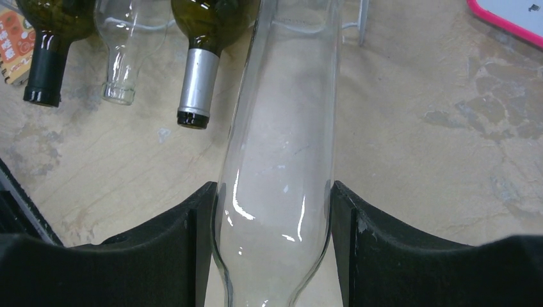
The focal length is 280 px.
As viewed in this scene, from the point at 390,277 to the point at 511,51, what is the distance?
27.8cm

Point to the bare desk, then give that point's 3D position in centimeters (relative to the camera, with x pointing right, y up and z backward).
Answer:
(435, 147), at (14.1, 1.0, -24.5)

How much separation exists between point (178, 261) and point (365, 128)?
0.721 ft

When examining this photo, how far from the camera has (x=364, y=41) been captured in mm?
269

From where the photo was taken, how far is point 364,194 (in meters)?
0.255

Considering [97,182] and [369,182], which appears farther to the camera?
[97,182]

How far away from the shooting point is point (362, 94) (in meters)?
0.264

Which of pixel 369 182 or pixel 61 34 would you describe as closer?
pixel 369 182

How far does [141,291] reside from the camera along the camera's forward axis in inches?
2.40

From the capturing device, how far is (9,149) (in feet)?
1.170

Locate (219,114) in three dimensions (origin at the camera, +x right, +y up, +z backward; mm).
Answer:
(-61, 46, -295)

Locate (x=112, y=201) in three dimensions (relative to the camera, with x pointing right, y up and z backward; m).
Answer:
(-0.187, -0.049, -0.314)

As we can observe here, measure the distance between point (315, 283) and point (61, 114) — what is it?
0.360 m

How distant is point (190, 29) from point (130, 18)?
13.2 centimetres

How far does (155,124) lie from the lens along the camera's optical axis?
311 mm

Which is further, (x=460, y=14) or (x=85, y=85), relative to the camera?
(x=85, y=85)

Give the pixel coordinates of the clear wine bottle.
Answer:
(282, 141)

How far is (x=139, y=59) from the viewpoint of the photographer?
321 millimetres

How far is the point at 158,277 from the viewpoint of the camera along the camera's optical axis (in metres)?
0.067
